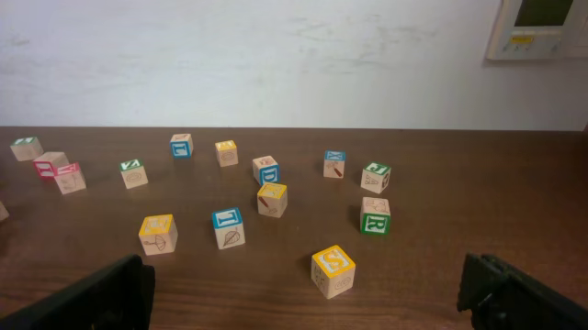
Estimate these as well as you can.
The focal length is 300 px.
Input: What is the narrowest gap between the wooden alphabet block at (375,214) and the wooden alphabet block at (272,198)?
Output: 9.2 cm
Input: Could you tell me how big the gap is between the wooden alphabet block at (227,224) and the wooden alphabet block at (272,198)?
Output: 3.8 cm
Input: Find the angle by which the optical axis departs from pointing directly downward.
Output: 60°
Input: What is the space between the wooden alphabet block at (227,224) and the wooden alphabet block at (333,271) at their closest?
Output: 8.8 cm
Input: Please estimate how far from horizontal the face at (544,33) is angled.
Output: 89°
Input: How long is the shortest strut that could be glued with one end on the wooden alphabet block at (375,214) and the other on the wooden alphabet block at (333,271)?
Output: 6.8 cm
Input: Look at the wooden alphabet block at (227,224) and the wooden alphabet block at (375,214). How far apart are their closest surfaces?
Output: 13.1 cm
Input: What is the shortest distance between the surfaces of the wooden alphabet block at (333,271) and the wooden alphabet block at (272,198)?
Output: 9.8 cm
